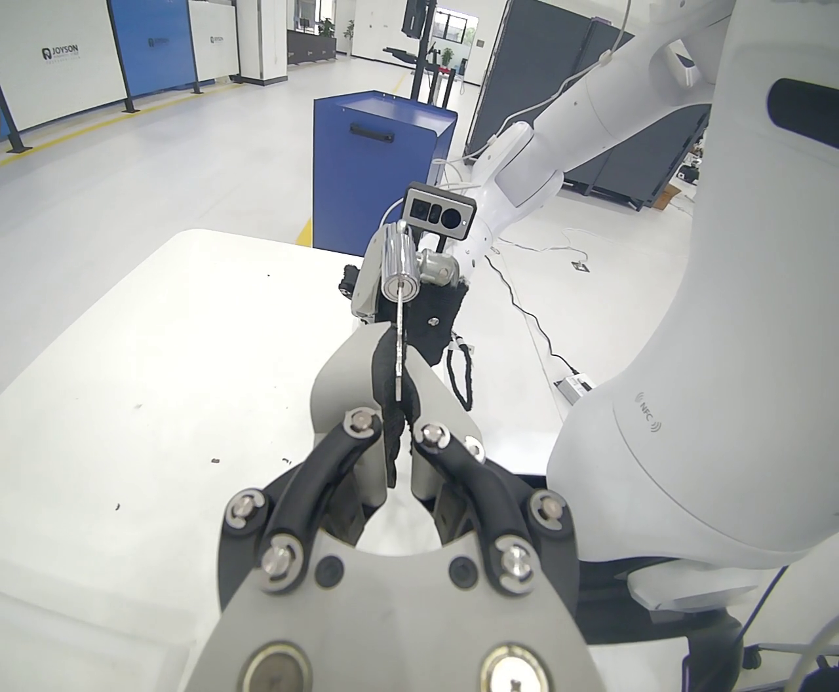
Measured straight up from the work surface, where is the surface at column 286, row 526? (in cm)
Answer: It's 30.8 cm up.
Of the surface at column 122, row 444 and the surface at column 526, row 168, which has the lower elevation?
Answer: It's the surface at column 122, row 444.
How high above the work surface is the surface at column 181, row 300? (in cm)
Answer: Its height is 0.0 cm.
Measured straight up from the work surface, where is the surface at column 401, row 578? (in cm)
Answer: It's 31.3 cm up.
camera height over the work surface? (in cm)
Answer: The camera is at 38.3 cm.
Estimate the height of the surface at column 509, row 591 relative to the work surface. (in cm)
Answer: Its height is 31.9 cm.
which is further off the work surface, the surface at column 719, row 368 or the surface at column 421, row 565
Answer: It's the surface at column 421, row 565.
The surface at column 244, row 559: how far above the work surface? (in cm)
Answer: It's 30.3 cm up.
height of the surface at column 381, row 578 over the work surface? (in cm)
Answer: Its height is 31.2 cm.
